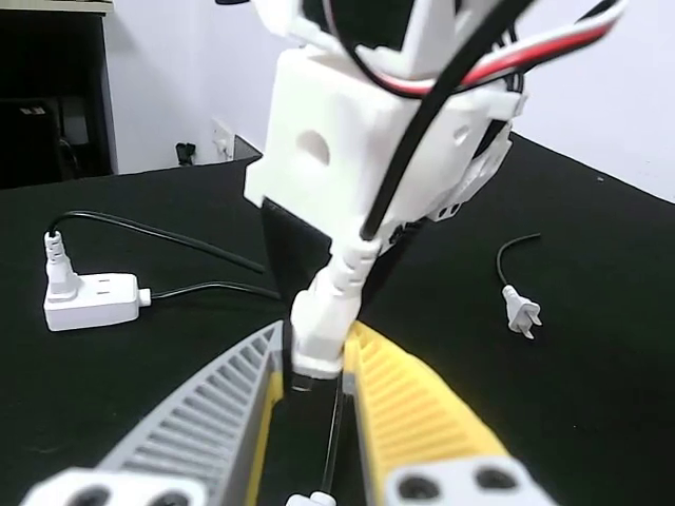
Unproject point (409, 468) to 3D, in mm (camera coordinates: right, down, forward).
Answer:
(14, 36, 78)

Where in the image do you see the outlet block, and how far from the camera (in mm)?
(89,299), 283 mm

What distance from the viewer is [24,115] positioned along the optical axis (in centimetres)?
127.1

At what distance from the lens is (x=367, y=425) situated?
0.309 feet

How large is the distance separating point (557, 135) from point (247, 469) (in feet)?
2.433

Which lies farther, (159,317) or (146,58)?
(146,58)

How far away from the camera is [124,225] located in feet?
0.917

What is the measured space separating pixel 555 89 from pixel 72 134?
4.318 feet

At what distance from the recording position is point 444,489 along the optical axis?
7.2cm

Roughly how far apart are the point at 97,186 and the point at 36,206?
0.178ft

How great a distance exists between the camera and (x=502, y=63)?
0.339 ft

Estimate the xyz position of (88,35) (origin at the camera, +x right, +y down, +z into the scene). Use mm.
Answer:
(-648, -578, 1311)

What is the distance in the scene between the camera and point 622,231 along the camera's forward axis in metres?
0.499

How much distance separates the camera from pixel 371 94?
0.098 m

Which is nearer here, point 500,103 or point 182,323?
point 500,103

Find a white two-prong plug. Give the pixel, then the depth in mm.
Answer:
[321, 316], 120 mm

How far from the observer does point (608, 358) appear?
0.334 m

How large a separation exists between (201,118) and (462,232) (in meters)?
1.191

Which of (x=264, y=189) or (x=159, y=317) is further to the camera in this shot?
(x=159, y=317)
